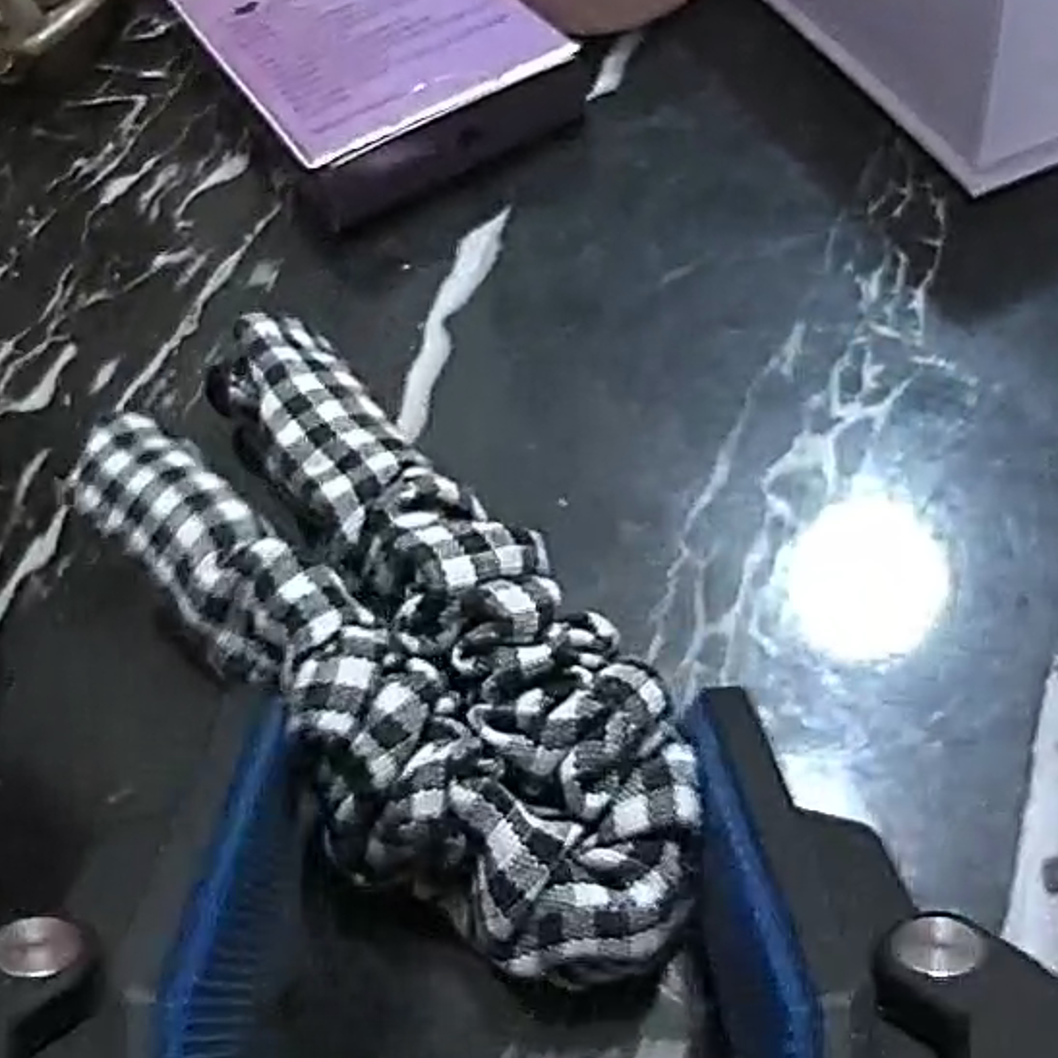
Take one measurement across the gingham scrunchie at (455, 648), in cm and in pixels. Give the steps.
True size ≈ 3.3 cm
Edge pixels: (311, 756), (544, 552)
Apparent size = √((544 − 311)² + (756 − 552)²) = 310 px
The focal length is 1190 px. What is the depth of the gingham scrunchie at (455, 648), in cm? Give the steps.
Depth = focal length × true size ÷ apparent size = 1190 × 3.3 ÷ 310 = 12.7 cm
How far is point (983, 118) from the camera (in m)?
0.169
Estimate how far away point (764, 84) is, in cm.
20.3
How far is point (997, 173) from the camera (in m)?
0.177
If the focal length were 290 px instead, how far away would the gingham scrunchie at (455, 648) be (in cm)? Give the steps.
Depth = focal length × true size ÷ apparent size = 290 × 3.3 ÷ 310 = 3.1 cm
